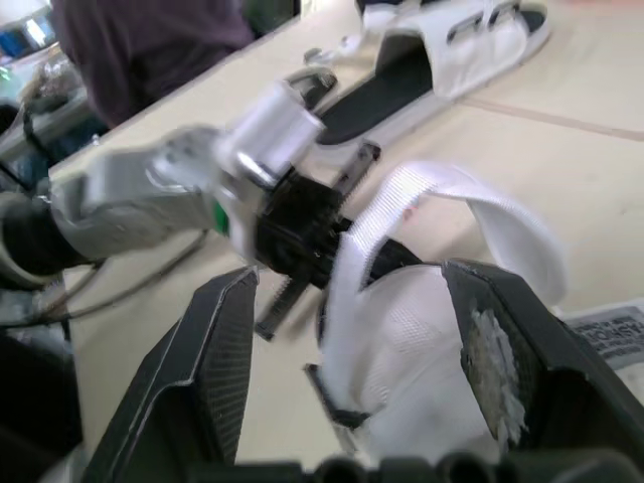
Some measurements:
- Is the point at (164, 285) at less than 0.4 meters from the camera? Yes or no?
- Yes
- distance from the point at (304, 123) to the point at (517, 295)? Tell me briefly.
- Around 0.113 meters.
- distance the point at (140, 385) and the point at (435, 132)
Tell me briefly.
- They're about 0.302 meters apart.
- I'd like the distance from the camera to the point at (282, 347). Tell me briefly.
- Estimated at 0.229 meters.
- Can you tell how far the point at (517, 295) is from the camera? Tell me briefly.
- Approximately 0.073 meters.
- Less than 0.1 meters from the camera: is that where the point at (140, 385) is? Yes or no?
- Yes
- depth of the point at (435, 132)
Tell me briefly.
- The camera is 0.316 meters from the point at (435, 132).
